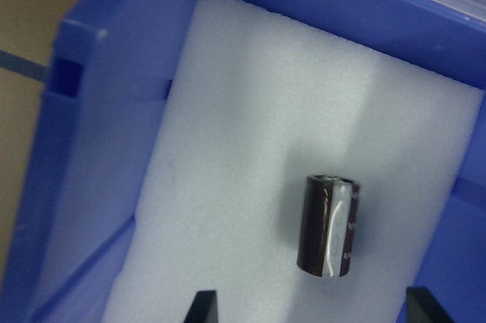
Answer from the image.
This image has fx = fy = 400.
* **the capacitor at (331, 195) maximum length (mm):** 60
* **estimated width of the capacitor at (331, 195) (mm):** 32
